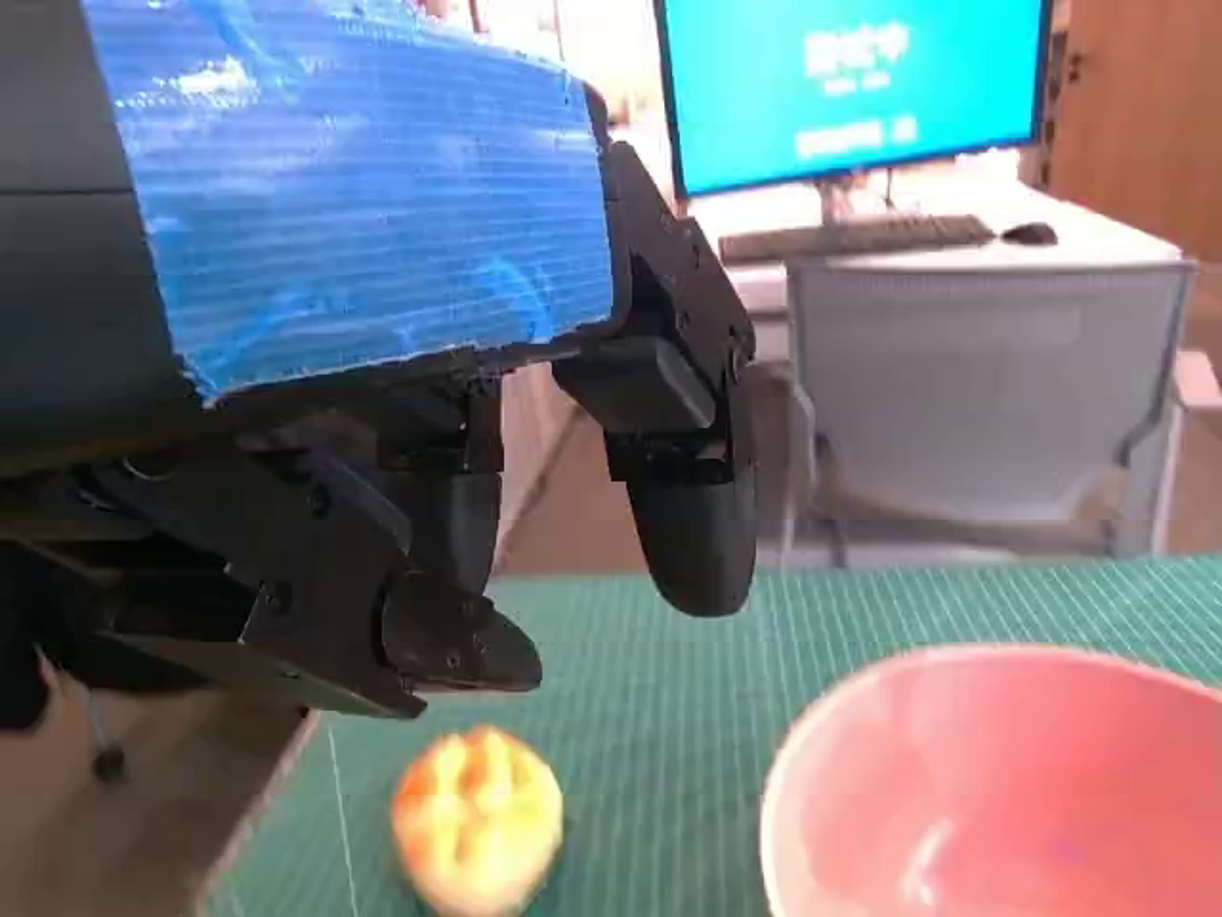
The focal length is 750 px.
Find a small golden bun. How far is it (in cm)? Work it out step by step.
Location: (476, 816)
Endpoints: (392, 821), (562, 821)
Apparent size = 562 - 392 = 170 px
True size ≈ 7.3 cm
Distance from the camera = focal length * true size / apparent size = 750 * 7.3 / 170 = 32.2 cm
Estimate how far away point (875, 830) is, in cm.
28.5
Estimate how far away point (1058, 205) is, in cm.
124.0
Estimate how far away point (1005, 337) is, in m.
0.91
